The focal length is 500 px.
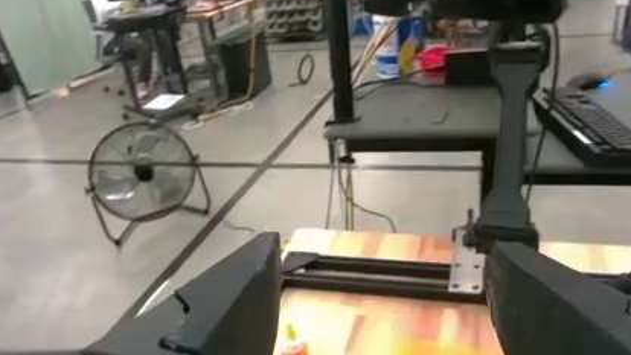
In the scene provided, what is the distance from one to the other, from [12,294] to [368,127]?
88.31 inches

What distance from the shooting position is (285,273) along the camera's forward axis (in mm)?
874

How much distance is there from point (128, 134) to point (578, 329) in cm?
297.8

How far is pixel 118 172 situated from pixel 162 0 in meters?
1.965

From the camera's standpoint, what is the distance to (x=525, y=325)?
8.6cm

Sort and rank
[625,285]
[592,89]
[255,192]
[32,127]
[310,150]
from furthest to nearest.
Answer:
[32,127], [310,150], [255,192], [592,89], [625,285]

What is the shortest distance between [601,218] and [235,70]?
3538 millimetres

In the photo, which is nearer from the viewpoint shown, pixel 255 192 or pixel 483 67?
pixel 483 67

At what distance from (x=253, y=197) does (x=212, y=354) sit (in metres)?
3.042

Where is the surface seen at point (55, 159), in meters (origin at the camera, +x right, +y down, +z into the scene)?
(-2.082, -0.150, 4.077)

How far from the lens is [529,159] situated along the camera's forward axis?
40.09 inches

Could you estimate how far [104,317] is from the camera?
2.239 m

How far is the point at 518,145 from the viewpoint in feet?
2.289

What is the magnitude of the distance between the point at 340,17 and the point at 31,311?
213.1 centimetres

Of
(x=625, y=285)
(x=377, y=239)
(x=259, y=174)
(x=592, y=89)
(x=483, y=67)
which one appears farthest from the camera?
(x=259, y=174)

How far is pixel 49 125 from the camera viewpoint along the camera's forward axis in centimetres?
490.3

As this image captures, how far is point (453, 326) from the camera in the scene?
2.358 ft

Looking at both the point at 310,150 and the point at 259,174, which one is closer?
the point at 259,174

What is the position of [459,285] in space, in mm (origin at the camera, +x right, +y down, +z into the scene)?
(228, 171, 770)

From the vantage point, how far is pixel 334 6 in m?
1.020

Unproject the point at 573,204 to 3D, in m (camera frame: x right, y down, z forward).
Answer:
(1.329, 0.140, 2.454)

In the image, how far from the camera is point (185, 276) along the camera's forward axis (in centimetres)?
243.5

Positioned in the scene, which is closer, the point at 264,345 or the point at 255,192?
the point at 264,345
